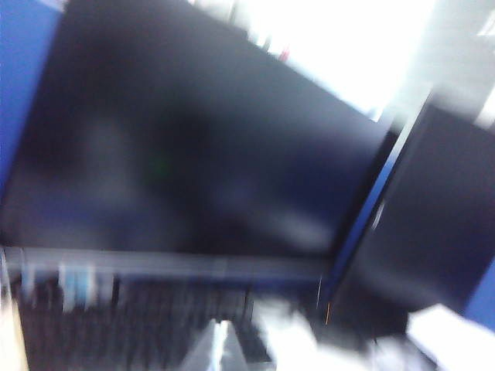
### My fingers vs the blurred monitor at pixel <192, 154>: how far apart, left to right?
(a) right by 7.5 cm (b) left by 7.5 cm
(b)

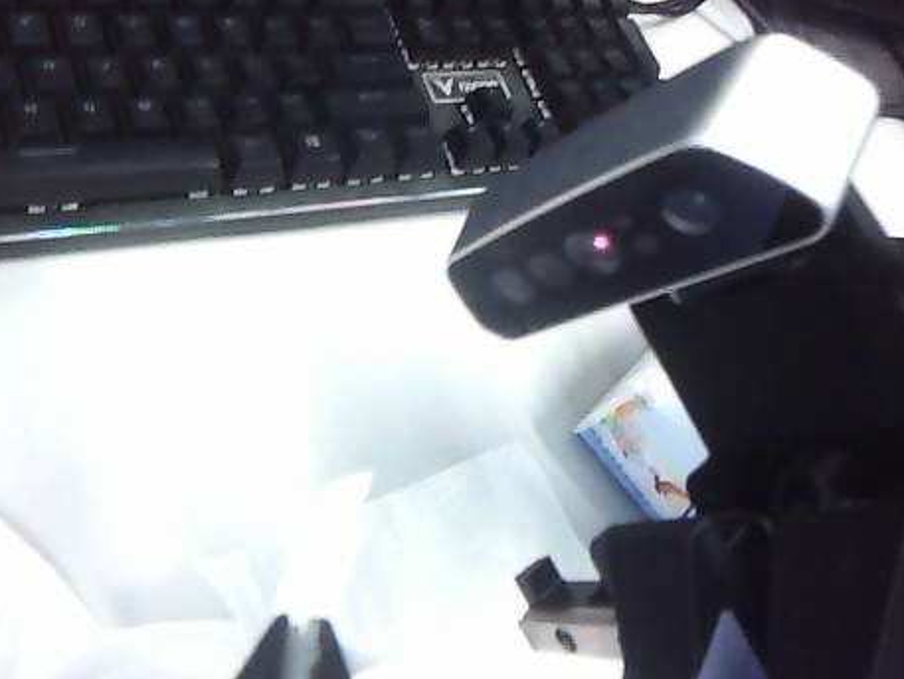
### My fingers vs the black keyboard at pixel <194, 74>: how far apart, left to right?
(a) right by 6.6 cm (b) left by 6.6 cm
(b)

